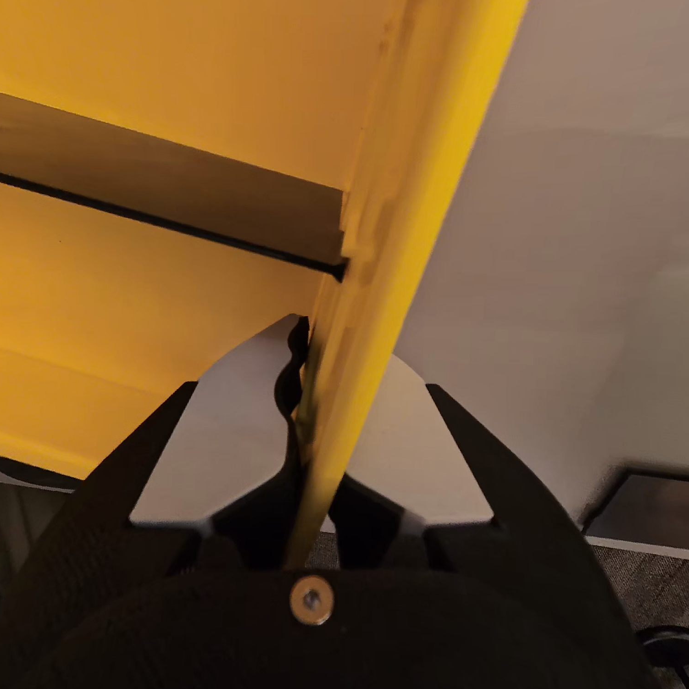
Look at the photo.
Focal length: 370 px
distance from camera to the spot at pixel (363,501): 0.069 m
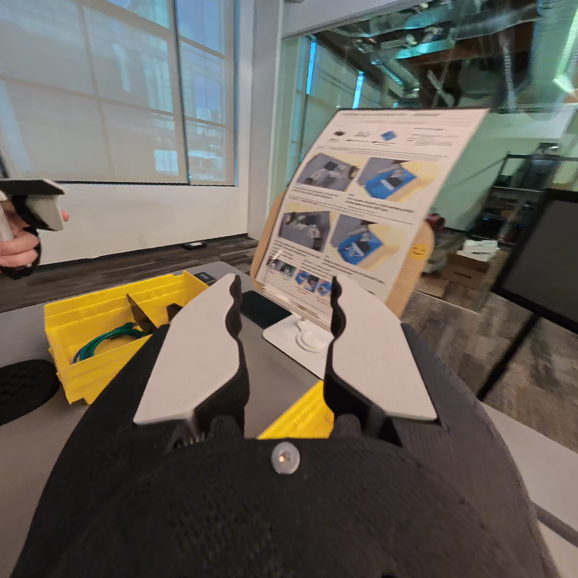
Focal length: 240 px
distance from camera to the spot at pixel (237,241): 3.706 m
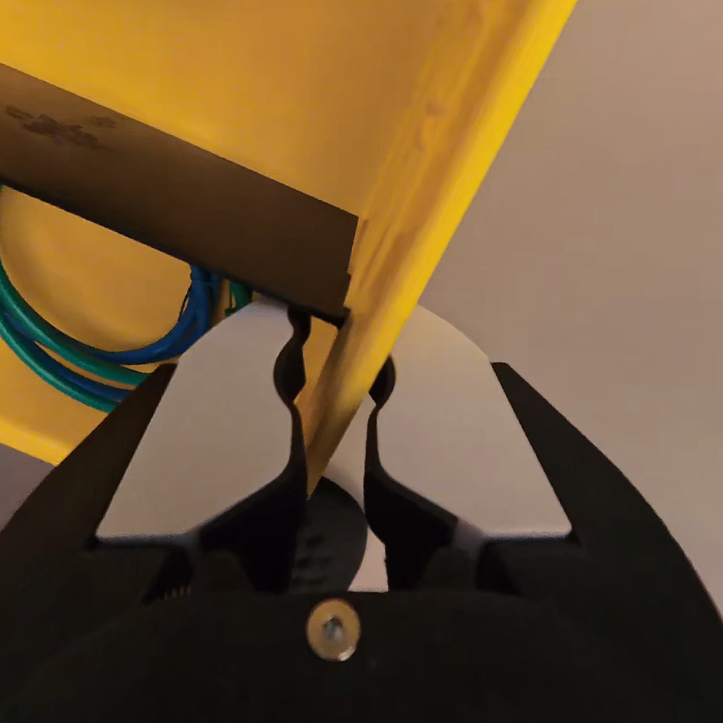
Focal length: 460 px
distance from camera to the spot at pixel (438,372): 0.095 m
